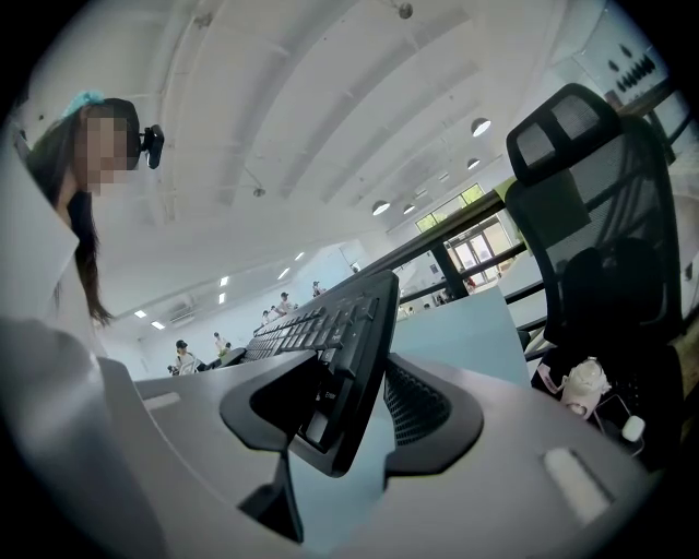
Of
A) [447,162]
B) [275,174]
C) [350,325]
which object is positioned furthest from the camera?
[447,162]

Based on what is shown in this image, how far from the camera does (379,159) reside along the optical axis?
3.892m

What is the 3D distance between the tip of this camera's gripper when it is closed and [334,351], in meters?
0.005

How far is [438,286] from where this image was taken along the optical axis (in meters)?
0.678

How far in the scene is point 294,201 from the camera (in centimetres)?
396.6

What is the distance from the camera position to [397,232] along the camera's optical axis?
655.9 centimetres

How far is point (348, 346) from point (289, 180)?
13.389ft

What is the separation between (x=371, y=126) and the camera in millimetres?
2856

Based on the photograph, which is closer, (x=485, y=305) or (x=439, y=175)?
(x=485, y=305)

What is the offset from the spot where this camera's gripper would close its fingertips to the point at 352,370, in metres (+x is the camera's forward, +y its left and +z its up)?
(-0.014, -0.008, -0.007)

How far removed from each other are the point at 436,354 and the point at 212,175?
3.493 m

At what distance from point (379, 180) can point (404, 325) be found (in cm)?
513.0

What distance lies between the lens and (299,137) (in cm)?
246.1

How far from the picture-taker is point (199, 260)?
240.6 cm

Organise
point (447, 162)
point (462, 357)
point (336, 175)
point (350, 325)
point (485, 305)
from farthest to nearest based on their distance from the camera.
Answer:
point (447, 162)
point (336, 175)
point (485, 305)
point (462, 357)
point (350, 325)

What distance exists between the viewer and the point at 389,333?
105 mm

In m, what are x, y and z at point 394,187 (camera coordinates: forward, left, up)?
(5.121, -1.495, 2.934)

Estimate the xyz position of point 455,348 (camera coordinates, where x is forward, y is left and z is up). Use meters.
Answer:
(0.318, -0.239, -0.171)

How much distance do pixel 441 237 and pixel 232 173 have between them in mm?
3304

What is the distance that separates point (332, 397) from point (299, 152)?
3.814 metres

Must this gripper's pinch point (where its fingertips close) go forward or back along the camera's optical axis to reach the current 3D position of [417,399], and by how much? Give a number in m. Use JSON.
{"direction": "back", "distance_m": 0.037}

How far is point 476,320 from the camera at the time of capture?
357mm

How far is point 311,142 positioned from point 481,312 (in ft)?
12.235

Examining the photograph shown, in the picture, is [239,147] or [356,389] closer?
[356,389]

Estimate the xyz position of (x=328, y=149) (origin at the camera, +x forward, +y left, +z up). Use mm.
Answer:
(3040, 484, 2686)

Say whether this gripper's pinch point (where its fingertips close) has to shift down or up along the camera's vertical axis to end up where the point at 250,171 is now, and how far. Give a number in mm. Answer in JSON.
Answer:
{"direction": "up", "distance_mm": 1920}

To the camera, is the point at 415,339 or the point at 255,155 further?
the point at 255,155
